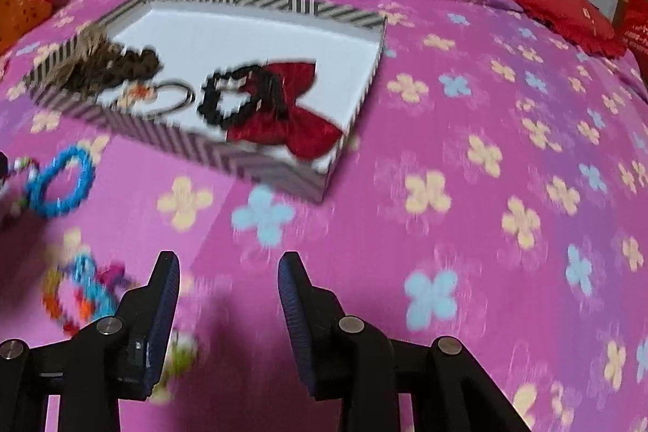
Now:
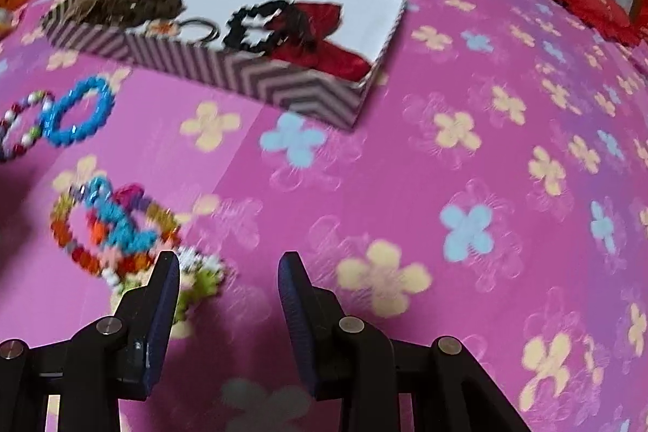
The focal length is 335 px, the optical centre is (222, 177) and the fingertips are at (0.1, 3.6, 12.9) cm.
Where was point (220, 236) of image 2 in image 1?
[194, 314]
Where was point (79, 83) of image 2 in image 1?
[61, 152]
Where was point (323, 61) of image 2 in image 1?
[294, 132]
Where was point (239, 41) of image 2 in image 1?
[213, 108]
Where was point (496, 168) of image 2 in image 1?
[466, 228]
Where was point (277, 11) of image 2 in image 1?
[250, 73]
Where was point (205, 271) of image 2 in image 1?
[181, 348]
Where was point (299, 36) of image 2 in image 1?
[271, 103]
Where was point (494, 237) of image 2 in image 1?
[459, 301]
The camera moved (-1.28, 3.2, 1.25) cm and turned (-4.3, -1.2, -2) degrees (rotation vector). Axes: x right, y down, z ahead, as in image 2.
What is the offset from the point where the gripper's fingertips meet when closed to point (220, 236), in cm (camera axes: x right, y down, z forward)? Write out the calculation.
In image 1: (194, 314)
Lens distortion: too large to triangulate
Depth ≈ 16.6 cm
Right of the camera = (x − centre x) × depth ÷ focal length = (220 − 222) × 16.6 ÷ 335 = -0.1 cm
Down from the camera = (y − centre y) × depth ÷ focal length = (236 − 177) × 16.6 ÷ 335 = 2.9 cm
From the fingertips = (right, down, depth) − fingertips = (-0.1, 2.9, 16.6) − (0.1, 3.6, 12.9) = (-0.2, -0.7, 3.7) cm
Would closing now pinch that exact spot? no
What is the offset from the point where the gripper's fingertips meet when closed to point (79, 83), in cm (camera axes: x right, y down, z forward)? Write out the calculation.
In image 1: (61, 152)
Lens distortion: too large to triangulate
Depth ≈ 25.1 cm
Right of the camera ≈ -11.8 cm
Down from the camera ≈ -7.8 cm
From the fingertips = (right, down, depth) − fingertips = (-11.8, -7.8, 25.1) − (0.1, 3.6, 12.9) = (-11.9, -11.4, 12.2) cm
Would closing now pinch that exact spot? no
